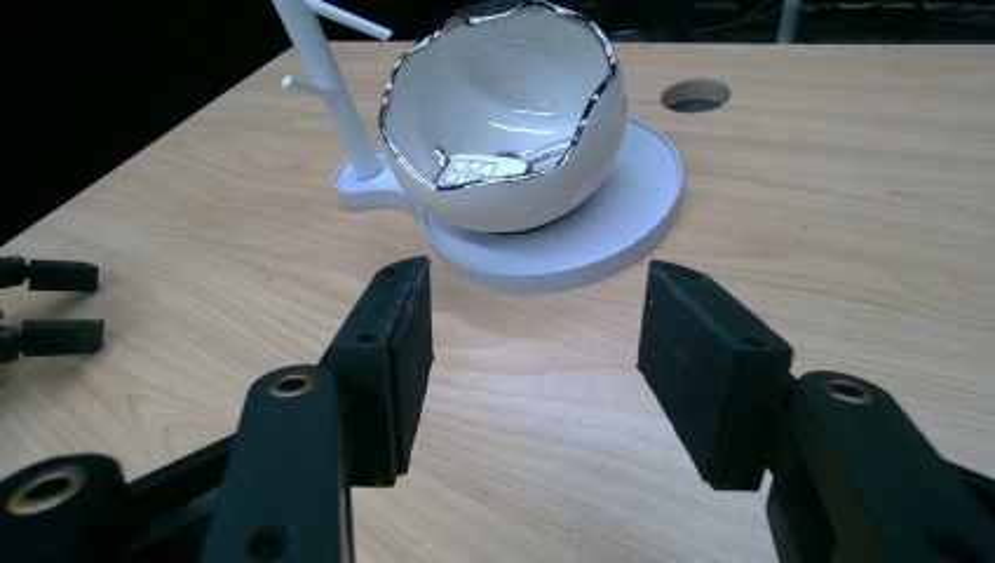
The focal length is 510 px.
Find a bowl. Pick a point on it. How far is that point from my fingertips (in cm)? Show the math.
Where the fingertips would meet: at (537, 311), depth ≈ 11.2 cm
Bowl: at (503, 109), depth ≈ 33.2 cm
Forward = object depth - fingertip depth = 33.2 - 11.2 = 22.0 cm
Right of the fingertips ≈ -0.4 cm
Down from the fingertips ≈ -11.9 cm
Total distance = sqrt(forward^2 + right^2 + down^2) = sqrt(22.0^2 + (-0.4)^2 + (-11.9)^2) = 25.0 cm
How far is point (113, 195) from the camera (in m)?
0.503
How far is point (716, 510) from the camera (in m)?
0.193
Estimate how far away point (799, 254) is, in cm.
26.5
